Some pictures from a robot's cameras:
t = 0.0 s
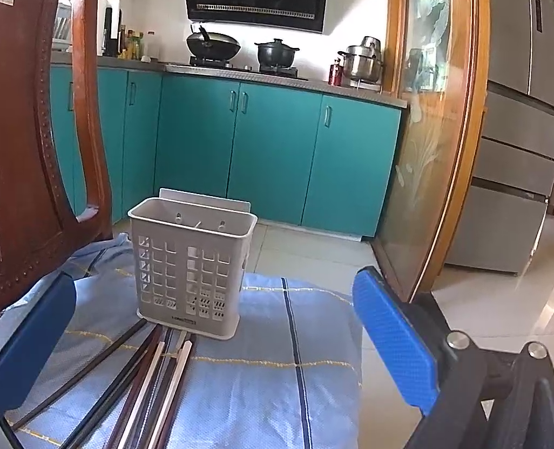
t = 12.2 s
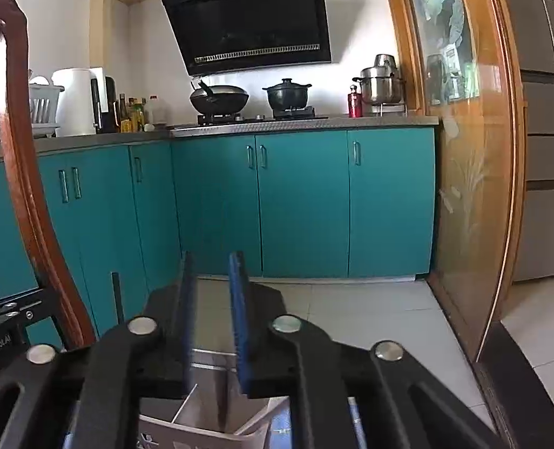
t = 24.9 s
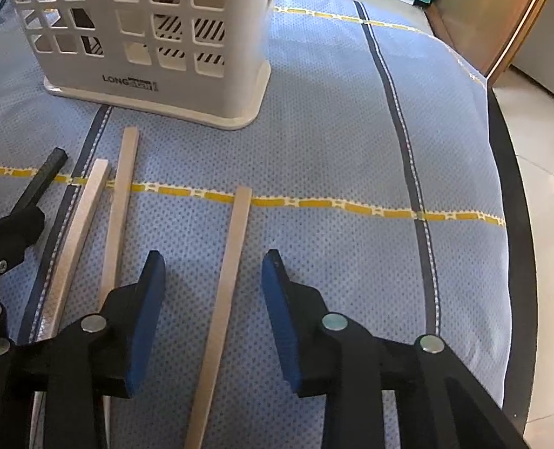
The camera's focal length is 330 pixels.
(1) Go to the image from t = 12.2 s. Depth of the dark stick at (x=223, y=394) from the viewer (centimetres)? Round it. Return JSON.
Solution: {"value_cm": 26}
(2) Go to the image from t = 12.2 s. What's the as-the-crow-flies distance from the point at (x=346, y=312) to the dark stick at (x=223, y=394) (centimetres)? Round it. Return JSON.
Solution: {"value_cm": 121}
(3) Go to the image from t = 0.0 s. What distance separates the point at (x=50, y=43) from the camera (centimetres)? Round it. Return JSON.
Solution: {"value_cm": 31}
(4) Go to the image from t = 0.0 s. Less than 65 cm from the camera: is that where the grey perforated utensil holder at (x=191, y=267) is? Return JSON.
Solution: {"value": true}
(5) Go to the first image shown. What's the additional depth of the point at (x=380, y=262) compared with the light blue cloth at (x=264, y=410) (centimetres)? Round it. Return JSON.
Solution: {"value_cm": 132}
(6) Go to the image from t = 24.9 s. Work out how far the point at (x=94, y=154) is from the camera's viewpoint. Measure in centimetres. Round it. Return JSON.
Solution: {"value_cm": 14}
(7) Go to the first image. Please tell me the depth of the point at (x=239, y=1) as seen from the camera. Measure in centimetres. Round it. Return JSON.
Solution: {"value_cm": 171}
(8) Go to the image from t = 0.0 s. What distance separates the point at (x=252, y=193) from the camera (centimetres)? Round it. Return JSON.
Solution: {"value_cm": 179}
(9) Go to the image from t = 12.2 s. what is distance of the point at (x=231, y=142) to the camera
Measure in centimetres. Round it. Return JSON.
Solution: {"value_cm": 151}
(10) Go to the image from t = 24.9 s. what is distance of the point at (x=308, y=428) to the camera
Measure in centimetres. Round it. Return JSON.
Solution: {"value_cm": 10}
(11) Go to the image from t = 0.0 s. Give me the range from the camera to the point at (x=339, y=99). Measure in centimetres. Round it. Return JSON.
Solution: {"value_cm": 156}
